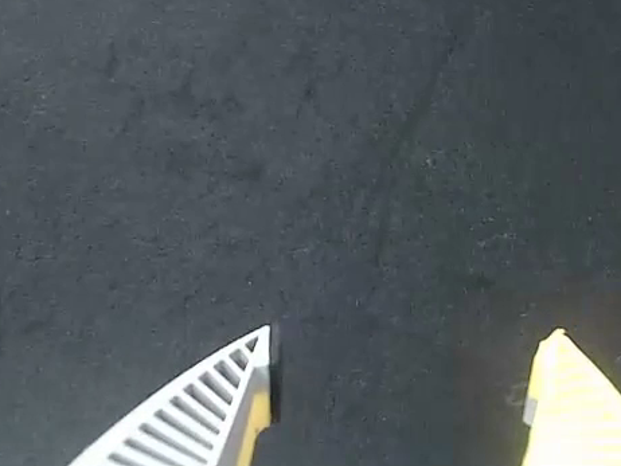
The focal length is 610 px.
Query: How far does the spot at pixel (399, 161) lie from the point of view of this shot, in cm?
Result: 28.2
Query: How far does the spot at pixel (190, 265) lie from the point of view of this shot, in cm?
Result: 25.6
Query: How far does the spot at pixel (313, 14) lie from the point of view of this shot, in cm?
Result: 31.3
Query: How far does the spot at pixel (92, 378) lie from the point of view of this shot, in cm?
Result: 23.6
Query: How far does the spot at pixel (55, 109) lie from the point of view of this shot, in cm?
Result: 28.3
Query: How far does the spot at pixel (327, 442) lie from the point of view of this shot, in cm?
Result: 23.1
